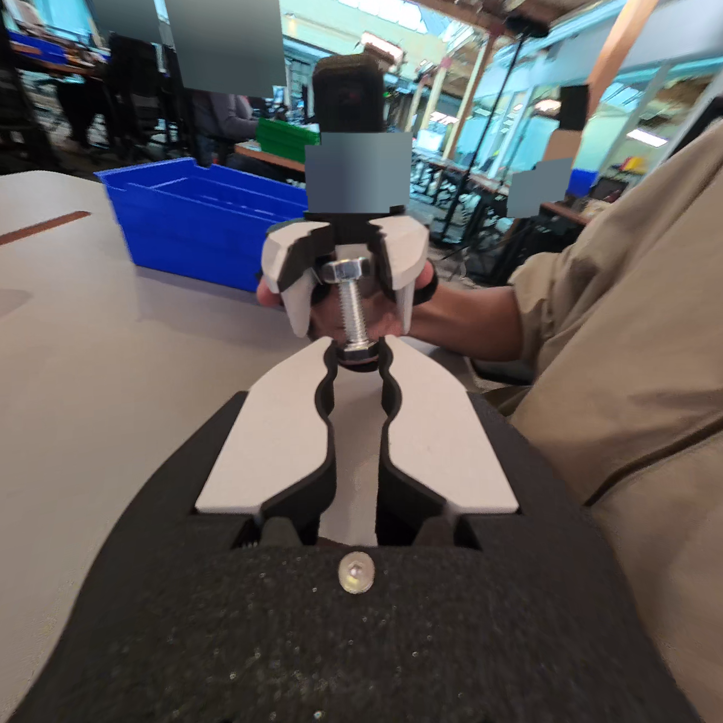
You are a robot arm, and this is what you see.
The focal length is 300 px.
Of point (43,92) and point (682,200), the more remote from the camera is point (43,92).
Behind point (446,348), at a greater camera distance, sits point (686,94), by 3198 millimetres.
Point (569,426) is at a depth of 286 millimetres.
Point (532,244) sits 2527 millimetres from the camera.
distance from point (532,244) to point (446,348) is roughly 2662 millimetres
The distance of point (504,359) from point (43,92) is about 6955 millimetres.
